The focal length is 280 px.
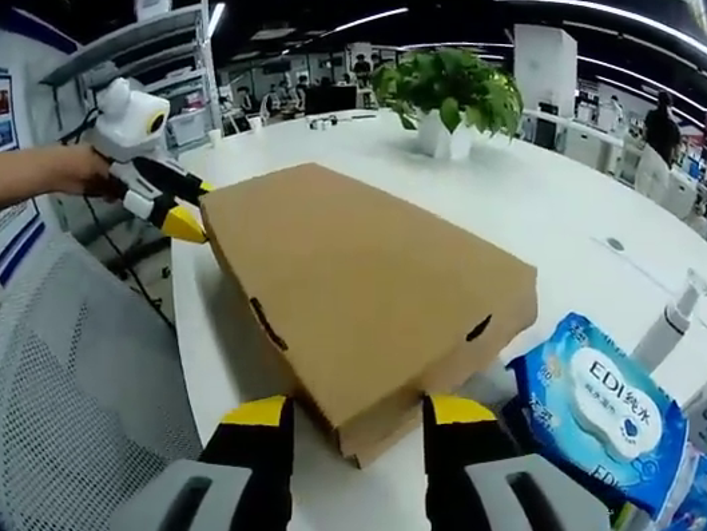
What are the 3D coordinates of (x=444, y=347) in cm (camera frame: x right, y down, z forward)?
(3.7, 3.3, 10.9)

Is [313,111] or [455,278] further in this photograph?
[313,111]

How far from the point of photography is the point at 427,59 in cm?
46.0

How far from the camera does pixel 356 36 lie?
4.665 meters

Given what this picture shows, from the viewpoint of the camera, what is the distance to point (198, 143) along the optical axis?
1723mm

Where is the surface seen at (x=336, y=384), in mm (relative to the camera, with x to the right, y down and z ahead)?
(-6, 43, 96)

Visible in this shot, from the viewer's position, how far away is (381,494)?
13.4 cm

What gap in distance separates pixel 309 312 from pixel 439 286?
65 millimetres

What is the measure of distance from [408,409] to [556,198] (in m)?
0.563

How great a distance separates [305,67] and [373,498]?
6.679 m

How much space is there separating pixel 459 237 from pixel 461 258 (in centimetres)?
2.5

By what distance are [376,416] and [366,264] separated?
8.4 cm

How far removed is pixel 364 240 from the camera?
177mm

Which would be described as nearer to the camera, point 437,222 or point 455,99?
point 437,222

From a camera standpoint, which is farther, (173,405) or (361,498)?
(173,405)

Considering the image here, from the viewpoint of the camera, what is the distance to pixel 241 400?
0.193 meters

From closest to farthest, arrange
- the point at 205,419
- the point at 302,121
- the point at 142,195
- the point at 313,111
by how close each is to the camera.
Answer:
the point at 205,419 < the point at 142,195 < the point at 302,121 < the point at 313,111

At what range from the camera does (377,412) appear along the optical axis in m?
0.094

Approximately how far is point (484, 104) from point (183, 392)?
70.6 centimetres

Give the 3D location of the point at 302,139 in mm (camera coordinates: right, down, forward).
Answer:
(-183, -453, 934)

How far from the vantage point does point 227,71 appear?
15.083ft

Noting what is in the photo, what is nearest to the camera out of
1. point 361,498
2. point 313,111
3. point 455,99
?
point 361,498

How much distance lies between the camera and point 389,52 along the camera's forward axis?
16.039ft
